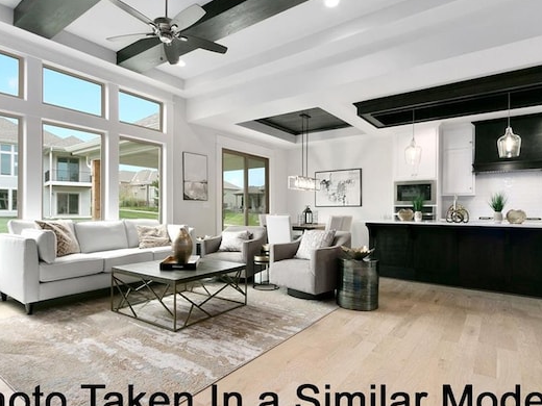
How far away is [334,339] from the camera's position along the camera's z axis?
2.71 metres

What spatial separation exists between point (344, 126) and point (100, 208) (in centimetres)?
519

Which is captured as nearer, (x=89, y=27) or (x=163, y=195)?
(x=89, y=27)

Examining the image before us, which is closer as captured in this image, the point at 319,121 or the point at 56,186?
the point at 56,186

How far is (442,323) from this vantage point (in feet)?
10.3

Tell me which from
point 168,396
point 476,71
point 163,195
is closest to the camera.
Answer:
point 168,396

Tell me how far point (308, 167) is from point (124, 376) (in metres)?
6.90

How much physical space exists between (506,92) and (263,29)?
3.31 m

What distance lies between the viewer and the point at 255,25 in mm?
3849

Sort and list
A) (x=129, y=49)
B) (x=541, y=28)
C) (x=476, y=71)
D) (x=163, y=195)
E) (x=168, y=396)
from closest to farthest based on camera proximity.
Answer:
(x=168, y=396)
(x=541, y=28)
(x=476, y=71)
(x=129, y=49)
(x=163, y=195)

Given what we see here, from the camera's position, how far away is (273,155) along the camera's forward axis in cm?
834

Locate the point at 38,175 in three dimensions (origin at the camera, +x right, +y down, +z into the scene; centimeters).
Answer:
(-297, -35, 413)

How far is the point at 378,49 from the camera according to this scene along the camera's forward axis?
385 centimetres

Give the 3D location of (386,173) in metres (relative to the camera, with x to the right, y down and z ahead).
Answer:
(2.48, -0.64, 7.20)

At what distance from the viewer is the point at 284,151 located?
28.4 ft

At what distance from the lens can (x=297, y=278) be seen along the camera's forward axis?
384cm

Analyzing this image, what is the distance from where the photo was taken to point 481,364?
2.32m

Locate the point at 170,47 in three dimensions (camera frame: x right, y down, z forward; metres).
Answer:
(-1.01, -1.56, 3.29)

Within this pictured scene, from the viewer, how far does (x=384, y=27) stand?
3.49 metres

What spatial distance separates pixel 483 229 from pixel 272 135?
4479 millimetres

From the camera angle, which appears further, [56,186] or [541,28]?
[56,186]

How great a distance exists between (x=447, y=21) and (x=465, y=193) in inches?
146

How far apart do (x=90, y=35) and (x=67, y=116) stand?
109cm
